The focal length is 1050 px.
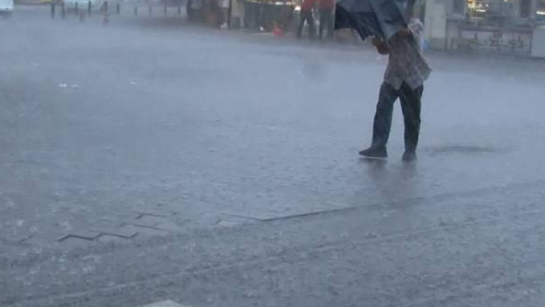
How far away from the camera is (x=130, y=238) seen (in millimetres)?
7399

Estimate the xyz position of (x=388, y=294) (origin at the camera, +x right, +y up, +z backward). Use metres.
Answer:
(0.70, -0.85, -6.33)

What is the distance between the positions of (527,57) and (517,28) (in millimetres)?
912

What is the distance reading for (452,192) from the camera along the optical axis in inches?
374

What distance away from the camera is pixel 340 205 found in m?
8.77

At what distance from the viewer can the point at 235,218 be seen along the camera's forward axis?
812 cm

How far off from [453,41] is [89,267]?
24.4 m

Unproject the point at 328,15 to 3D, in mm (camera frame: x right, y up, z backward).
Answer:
(1664, 4103, -31190)

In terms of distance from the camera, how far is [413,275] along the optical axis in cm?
677

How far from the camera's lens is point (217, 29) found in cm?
3559

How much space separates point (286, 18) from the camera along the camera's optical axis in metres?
34.6

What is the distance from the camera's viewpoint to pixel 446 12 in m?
29.9

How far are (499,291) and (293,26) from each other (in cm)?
2843

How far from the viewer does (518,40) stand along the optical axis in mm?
28869

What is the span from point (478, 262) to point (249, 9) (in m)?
30.2

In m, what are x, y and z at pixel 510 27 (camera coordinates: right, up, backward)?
(6.63, 3.49, -29.02)

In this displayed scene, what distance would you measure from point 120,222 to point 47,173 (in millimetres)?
1882

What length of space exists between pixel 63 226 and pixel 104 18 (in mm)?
29632
